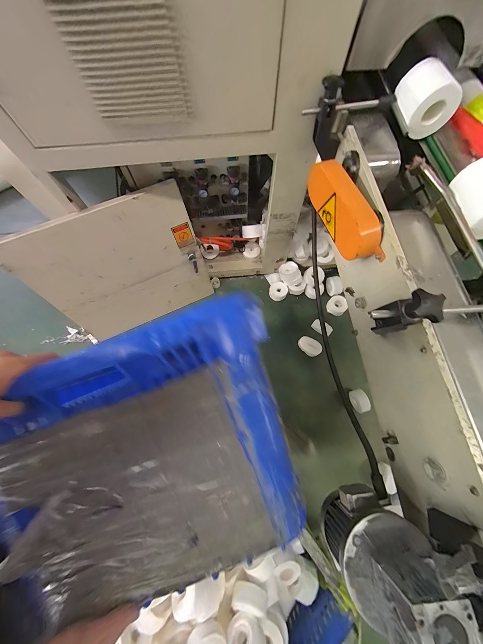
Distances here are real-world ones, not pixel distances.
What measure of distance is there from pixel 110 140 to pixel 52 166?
0.646 ft

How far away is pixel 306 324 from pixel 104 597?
1.059 metres

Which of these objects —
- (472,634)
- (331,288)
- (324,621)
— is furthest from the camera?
(331,288)

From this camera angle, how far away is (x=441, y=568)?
269 millimetres

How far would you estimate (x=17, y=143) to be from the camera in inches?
22.16

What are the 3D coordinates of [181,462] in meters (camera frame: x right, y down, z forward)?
(-0.079, 0.185, 0.298)

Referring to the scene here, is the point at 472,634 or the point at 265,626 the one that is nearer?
the point at 472,634

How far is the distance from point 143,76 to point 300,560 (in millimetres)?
1399

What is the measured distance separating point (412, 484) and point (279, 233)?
904 millimetres

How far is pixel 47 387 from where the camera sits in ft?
0.888

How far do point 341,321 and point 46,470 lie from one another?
47.03 inches

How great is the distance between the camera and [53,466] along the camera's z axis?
0.973 feet

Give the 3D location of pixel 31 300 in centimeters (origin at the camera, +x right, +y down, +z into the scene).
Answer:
(-135.1, -13.6, 145.2)

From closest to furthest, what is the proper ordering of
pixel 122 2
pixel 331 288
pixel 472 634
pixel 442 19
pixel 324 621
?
1. pixel 472 634
2. pixel 122 2
3. pixel 442 19
4. pixel 324 621
5. pixel 331 288

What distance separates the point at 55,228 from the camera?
0.738 m

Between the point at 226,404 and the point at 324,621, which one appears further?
the point at 324,621

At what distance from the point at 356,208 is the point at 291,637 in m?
1.177

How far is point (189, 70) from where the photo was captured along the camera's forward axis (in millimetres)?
487

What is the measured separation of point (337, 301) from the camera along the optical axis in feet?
3.923

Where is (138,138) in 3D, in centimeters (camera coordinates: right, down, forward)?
(-26.3, -46.9, 57.8)

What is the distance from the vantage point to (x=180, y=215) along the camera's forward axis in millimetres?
882

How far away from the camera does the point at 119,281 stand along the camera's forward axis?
965 mm

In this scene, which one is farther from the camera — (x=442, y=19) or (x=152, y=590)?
(x=442, y=19)
